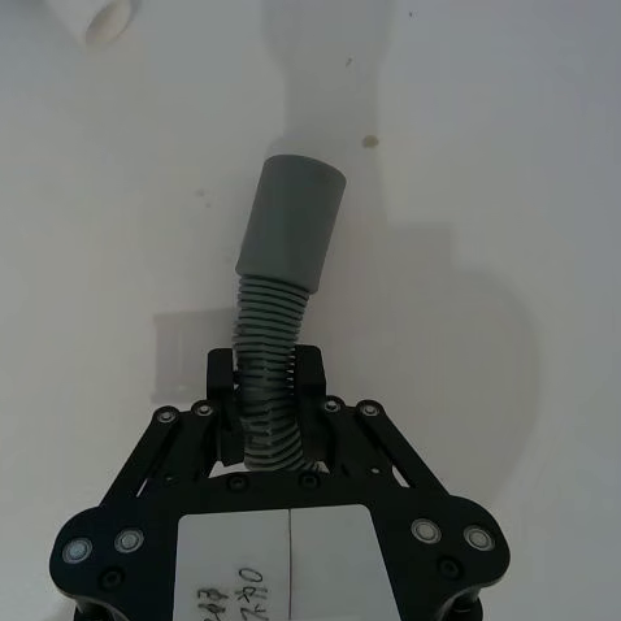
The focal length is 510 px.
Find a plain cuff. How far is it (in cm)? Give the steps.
Position in the image: (292, 215)
Opposite edges: (276, 278), (308, 158)
Size in the image = sqrt((308 - 276)^2 + (278 - 158)^2) = 124 px
True size ≈ 3.9 cm
Depth = focal length * true size / size in the image = 510 * 3.9 / 124 = 16.0 cm
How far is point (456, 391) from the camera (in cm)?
16.2
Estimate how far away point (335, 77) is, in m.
0.16
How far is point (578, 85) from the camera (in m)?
0.15
